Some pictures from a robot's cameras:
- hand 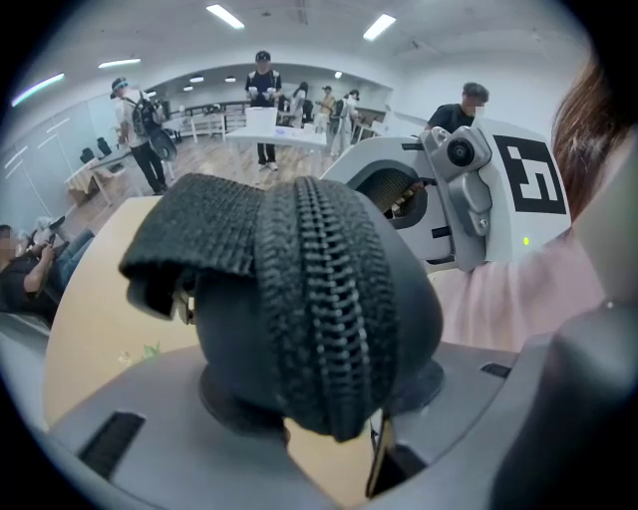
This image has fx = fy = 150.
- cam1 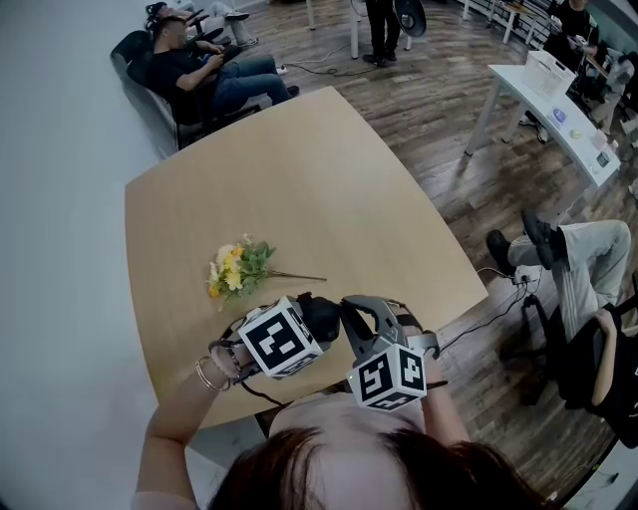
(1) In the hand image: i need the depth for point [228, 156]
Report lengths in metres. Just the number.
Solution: 2.29
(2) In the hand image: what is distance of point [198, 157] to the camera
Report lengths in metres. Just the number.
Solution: 2.15
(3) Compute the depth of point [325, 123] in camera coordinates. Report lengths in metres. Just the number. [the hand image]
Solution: 1.01
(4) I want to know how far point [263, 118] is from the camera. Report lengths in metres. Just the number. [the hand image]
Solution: 1.02
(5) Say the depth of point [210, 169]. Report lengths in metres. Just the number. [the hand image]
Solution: 1.93
